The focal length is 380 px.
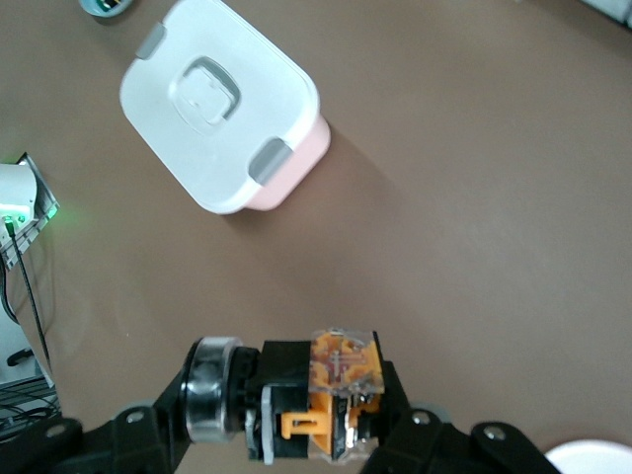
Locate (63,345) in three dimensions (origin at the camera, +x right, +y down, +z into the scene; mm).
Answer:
(-563, 236, 837)

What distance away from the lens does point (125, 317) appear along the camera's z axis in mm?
780

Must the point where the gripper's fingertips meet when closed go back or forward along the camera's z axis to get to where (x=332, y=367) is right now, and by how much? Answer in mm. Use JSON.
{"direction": "back", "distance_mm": 39}

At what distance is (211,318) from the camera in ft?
2.318

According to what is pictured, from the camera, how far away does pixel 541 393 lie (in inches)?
20.13

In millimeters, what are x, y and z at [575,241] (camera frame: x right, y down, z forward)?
(349, 4, 515)

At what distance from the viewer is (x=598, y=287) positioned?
500 millimetres

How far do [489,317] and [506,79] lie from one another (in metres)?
0.353

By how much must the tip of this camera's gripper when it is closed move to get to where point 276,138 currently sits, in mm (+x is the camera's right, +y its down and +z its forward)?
(-47, -196, 356)

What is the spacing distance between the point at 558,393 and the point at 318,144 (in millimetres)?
491

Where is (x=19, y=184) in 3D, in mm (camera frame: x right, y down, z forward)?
(-689, -125, 871)

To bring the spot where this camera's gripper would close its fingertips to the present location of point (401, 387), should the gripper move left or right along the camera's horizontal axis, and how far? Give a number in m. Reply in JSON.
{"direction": "right", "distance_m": 0.040}

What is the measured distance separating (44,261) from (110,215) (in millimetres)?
222

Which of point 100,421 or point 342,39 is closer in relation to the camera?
point 342,39

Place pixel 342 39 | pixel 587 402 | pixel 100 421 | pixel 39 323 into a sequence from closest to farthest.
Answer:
pixel 587 402 → pixel 342 39 → pixel 100 421 → pixel 39 323

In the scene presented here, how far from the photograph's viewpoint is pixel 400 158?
61.1 cm

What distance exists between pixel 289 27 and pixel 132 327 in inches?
26.11

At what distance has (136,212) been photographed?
0.798m

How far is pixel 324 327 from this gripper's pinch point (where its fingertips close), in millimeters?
472

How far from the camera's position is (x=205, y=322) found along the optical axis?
710 millimetres

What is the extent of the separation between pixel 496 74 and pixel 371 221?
0.949ft

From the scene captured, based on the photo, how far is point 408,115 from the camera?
0.614 metres

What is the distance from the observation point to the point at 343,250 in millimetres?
629

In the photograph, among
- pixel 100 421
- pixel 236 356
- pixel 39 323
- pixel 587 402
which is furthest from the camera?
pixel 39 323

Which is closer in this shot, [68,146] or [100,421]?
[100,421]

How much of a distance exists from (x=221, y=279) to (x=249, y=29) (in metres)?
0.419

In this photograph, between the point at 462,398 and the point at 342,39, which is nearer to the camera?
the point at 462,398
